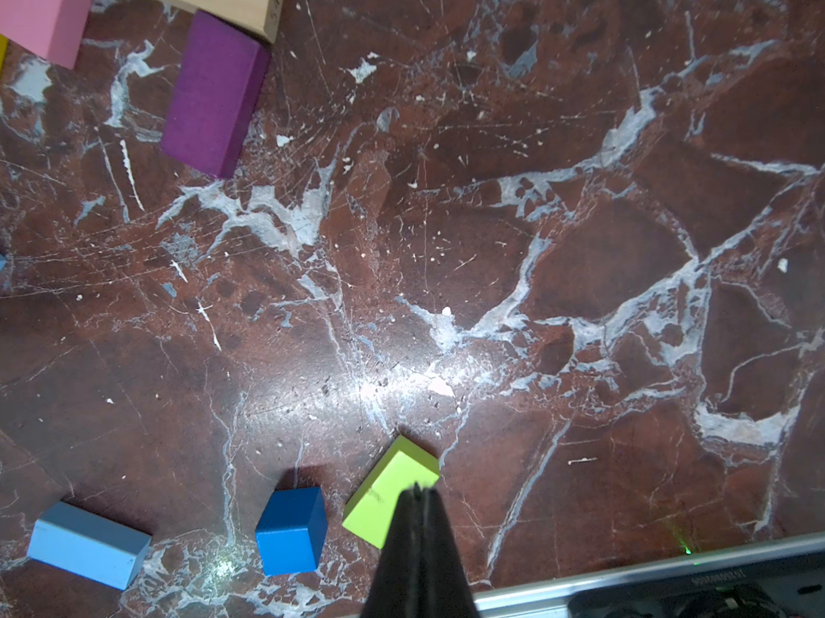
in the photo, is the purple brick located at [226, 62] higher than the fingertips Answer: yes
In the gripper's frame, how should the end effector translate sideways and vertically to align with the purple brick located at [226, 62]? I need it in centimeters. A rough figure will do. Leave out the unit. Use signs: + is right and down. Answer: (-9, -10)
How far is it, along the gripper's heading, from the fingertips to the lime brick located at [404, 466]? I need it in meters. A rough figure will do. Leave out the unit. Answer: 0.08
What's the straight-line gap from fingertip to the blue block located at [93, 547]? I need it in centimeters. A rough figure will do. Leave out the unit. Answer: 25
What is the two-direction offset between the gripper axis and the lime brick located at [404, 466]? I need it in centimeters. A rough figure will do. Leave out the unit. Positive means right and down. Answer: (-1, 9)
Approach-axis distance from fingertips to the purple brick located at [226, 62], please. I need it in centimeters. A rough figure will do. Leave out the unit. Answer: 12
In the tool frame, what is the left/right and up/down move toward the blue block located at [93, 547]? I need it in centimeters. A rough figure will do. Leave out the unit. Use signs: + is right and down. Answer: (-20, 14)
